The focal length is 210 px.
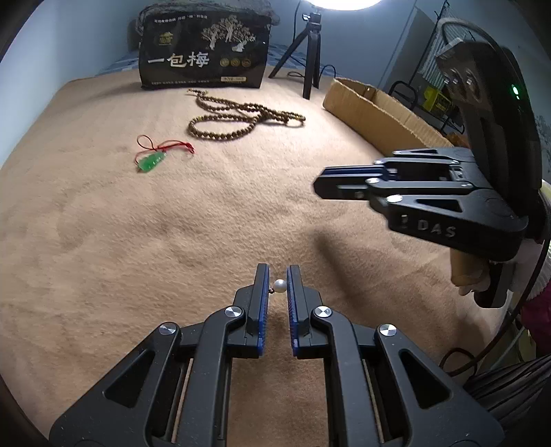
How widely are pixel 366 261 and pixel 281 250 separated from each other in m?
0.072

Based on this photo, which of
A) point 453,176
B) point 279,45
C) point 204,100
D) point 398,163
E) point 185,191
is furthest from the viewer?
point 279,45

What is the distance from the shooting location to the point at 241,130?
0.226 meters

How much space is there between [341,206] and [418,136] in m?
0.326

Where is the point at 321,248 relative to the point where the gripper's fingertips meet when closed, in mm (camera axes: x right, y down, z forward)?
(35, -11, 28)

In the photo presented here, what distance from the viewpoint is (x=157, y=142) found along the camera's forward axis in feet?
0.628

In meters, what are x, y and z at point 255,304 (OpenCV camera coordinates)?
(-0.009, 0.037, 0.084)

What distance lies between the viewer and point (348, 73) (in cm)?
159.4

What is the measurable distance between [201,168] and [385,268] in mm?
185

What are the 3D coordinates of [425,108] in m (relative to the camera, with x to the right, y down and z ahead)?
(1.541, -1.128, 1.575)

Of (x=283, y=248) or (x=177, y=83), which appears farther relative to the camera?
(x=177, y=83)

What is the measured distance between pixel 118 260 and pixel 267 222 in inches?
4.53

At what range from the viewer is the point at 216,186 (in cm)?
17.3

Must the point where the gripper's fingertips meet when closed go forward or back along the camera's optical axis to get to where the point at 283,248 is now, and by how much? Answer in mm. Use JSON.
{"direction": "forward", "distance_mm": 21}

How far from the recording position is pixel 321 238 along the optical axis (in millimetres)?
164

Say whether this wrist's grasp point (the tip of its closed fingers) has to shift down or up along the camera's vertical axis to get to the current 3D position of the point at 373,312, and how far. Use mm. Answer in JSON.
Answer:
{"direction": "down", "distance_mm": 36}

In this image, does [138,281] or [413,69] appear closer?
[138,281]

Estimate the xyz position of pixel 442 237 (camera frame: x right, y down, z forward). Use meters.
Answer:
(0.079, 0.010, 0.078)

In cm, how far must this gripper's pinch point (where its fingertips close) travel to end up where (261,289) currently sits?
3.7

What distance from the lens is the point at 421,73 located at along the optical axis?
1246mm

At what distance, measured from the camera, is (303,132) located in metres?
0.264

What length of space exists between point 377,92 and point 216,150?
40.3 cm

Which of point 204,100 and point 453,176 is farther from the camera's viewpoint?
point 204,100

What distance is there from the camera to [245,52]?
0.292 meters

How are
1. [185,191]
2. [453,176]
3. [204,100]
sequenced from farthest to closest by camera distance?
[204,100], [185,191], [453,176]

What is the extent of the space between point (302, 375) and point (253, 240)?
0.099 metres

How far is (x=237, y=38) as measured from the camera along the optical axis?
10.73 inches
